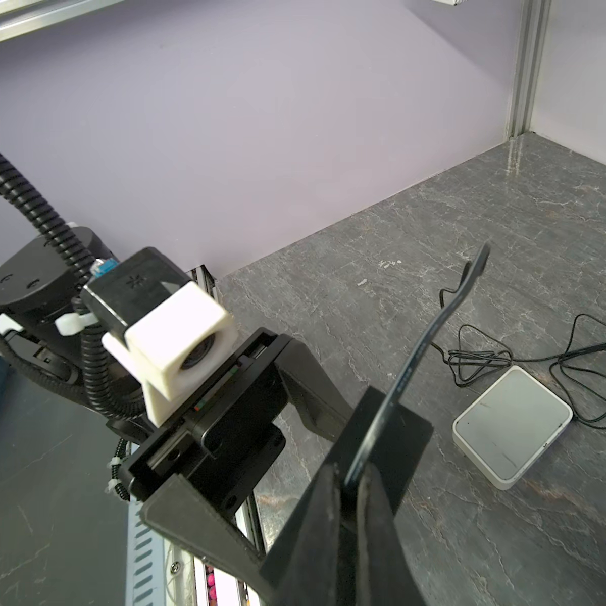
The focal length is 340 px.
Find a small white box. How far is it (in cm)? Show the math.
Location: (516, 417)
Edge pixels: (473, 462), (547, 388)
Size in pixels = sqrt((547 - 473)^2 + (462 - 388)^2) = 105 px
Physical size ≈ 10.8 cm
Depth = focal length * physical size / size in pixels = 340 * 10.8 / 105 = 35.0 cm
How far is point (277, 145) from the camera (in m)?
0.58
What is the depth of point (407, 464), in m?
0.12
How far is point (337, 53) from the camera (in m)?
0.54
